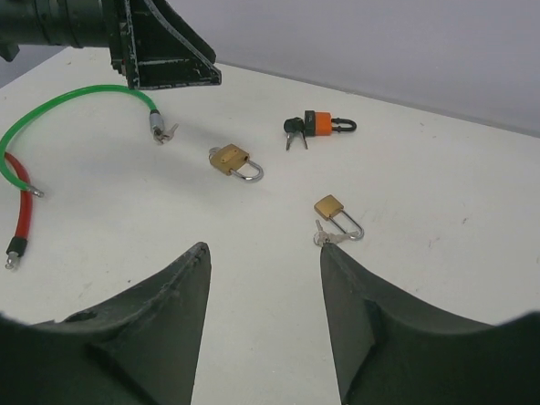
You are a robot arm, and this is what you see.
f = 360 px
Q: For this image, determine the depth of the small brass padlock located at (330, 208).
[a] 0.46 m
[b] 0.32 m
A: a
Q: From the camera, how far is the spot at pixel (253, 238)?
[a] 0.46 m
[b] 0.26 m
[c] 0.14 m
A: a
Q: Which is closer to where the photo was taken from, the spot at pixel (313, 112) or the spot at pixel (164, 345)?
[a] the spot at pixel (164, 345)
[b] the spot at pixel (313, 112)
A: a
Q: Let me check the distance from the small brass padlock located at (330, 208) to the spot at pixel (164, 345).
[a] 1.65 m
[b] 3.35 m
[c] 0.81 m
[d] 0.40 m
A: d
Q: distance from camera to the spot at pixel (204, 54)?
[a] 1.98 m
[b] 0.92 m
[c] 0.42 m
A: c
